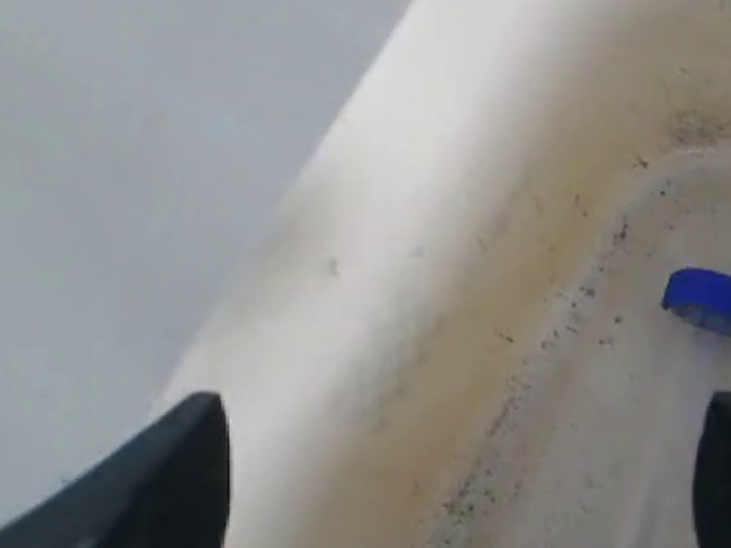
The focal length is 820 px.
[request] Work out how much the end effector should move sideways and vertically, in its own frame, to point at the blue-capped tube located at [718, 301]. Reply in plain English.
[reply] You'd move 8.9 cm right and 5.2 cm down.
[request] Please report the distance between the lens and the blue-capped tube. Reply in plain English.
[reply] Depth: 28.9 cm.
